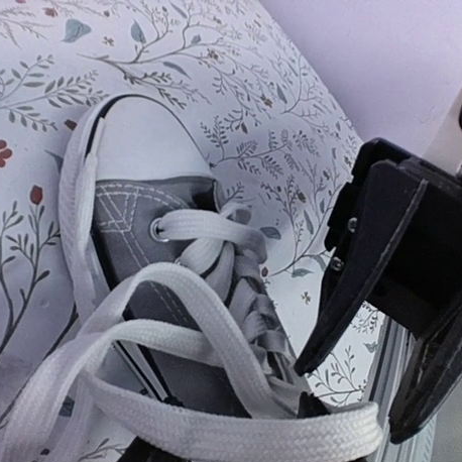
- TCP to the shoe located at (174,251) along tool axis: 45 mm
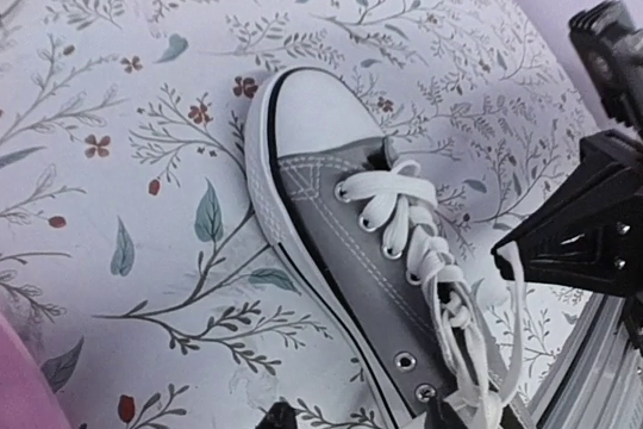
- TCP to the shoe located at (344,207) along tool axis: 96 mm
